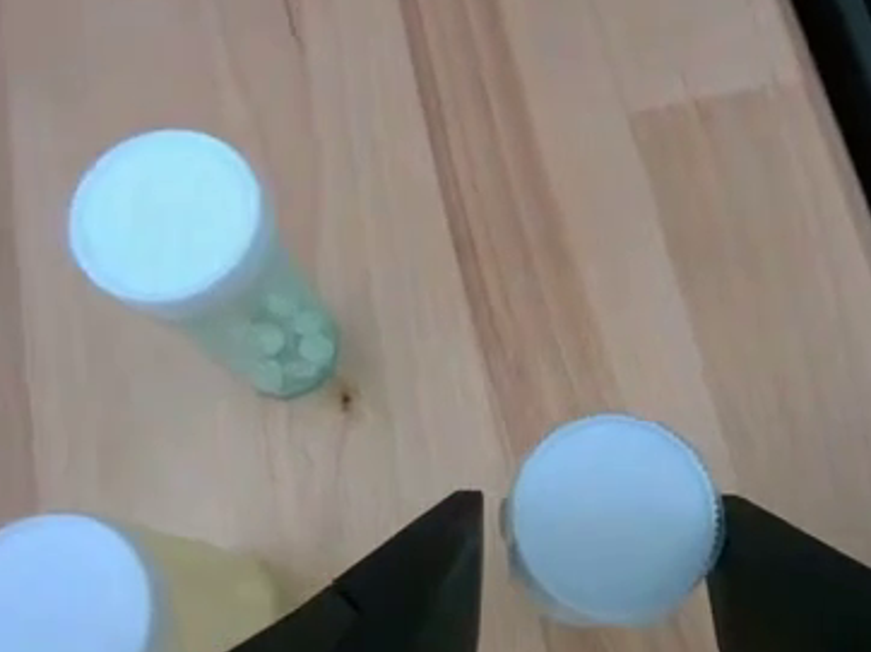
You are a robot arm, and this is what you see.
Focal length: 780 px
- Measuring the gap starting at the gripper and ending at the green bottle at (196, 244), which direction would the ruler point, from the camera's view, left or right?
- left
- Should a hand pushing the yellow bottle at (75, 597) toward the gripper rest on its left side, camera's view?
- yes
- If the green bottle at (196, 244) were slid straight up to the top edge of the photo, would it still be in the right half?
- no
